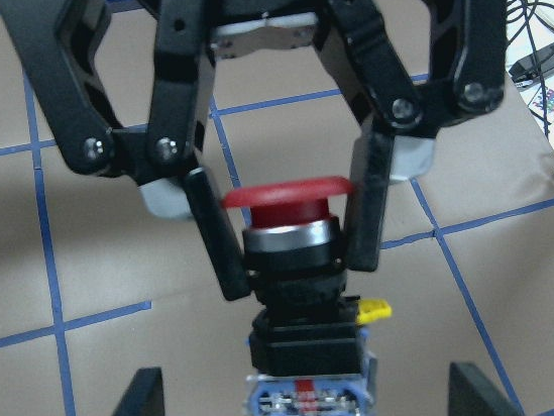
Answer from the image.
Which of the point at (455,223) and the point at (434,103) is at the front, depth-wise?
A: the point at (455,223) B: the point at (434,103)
B: the point at (434,103)
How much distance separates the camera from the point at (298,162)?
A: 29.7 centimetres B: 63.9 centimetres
B: 63.9 centimetres
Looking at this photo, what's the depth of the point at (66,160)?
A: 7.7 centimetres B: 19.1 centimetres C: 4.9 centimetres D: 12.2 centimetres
D: 12.2 centimetres
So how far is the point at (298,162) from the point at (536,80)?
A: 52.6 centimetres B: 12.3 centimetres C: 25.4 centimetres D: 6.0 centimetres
A: 52.6 centimetres
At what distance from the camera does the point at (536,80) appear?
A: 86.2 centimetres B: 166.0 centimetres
A: 86.2 centimetres
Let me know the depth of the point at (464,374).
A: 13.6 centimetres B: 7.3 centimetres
A: 13.6 centimetres
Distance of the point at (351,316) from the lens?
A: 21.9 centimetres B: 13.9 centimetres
B: 13.9 centimetres
